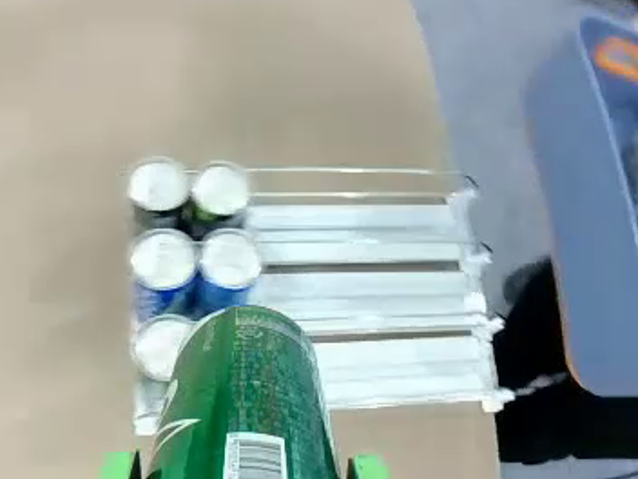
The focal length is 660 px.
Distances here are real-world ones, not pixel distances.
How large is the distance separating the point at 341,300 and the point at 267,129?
215mm

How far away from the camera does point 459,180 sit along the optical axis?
773 mm

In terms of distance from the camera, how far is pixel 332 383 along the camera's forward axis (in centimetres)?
63.6

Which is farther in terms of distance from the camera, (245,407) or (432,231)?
(432,231)

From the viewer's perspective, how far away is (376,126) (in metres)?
0.776

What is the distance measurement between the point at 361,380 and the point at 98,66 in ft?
1.524

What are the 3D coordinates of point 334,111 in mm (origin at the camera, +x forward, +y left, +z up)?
(769, -20, 152)

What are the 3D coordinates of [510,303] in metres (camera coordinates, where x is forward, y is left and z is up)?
(1.775, -0.539, -0.170)

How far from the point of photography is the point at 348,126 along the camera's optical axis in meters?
0.765

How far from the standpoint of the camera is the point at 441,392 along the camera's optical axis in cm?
66.2

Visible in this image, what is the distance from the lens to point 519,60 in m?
2.123

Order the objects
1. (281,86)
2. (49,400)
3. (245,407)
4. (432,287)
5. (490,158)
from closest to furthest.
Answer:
(245,407), (49,400), (432,287), (281,86), (490,158)

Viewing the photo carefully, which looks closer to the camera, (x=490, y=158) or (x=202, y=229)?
(x=202, y=229)

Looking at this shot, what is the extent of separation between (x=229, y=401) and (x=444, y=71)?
1.998 metres

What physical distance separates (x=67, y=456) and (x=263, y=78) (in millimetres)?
478

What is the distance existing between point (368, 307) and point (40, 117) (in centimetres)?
41.8

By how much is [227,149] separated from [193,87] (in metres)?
0.091

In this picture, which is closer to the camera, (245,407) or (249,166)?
(245,407)

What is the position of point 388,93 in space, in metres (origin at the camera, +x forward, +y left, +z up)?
(0.800, -0.089, 0.182)

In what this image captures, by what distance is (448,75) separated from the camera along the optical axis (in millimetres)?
2018

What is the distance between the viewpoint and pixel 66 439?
557mm

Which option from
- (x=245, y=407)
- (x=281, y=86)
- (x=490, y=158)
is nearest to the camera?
(x=245, y=407)

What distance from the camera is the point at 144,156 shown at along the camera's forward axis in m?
0.688
